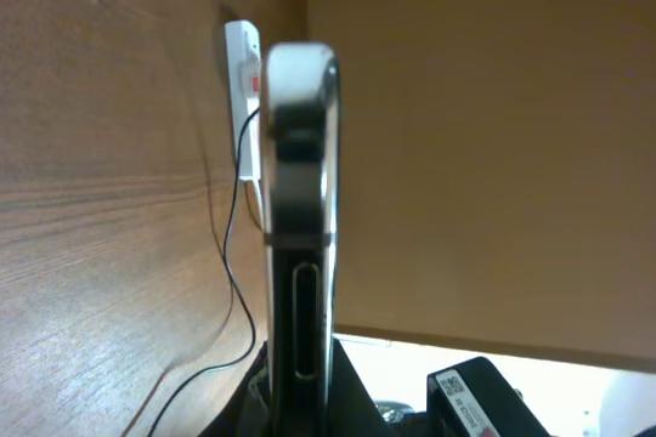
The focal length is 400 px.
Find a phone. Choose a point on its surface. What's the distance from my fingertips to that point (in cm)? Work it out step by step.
Where the fingertips would meet: pixel (306, 359), depth ~ 9.5 cm
Phone: pixel (300, 97), depth ~ 5.4 cm
Forward = object depth - fingertip depth = 5.4 - 9.5 = -4.1 cm
Right of the fingertips ~ 0.0 cm
Down from the fingertips ~ -5.0 cm
Distance = sqrt(forward**2 + right**2 + down**2) = sqrt((-4.1)**2 + 0.0**2 + (-5.0)**2) = 6.5 cm
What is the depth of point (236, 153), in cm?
53.3
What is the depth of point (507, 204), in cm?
77.5
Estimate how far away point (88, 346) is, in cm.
29.7
